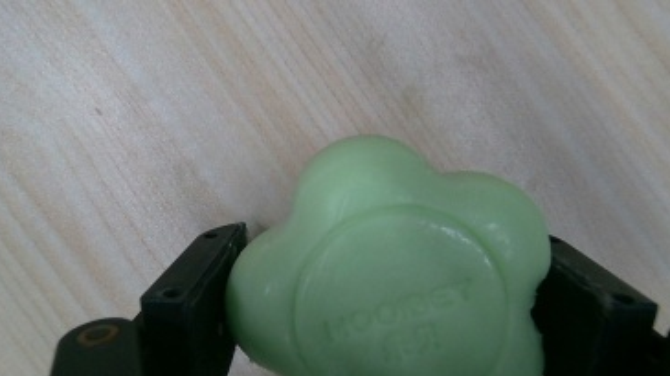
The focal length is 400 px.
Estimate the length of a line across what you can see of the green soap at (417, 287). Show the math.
True size ≈ 5.6 cm
Opposite edges: (228, 287), (535, 287)
Apparent size = 535 - 228 = 307 px
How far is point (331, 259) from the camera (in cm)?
6.6
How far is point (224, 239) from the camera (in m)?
0.08
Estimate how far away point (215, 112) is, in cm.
10.2
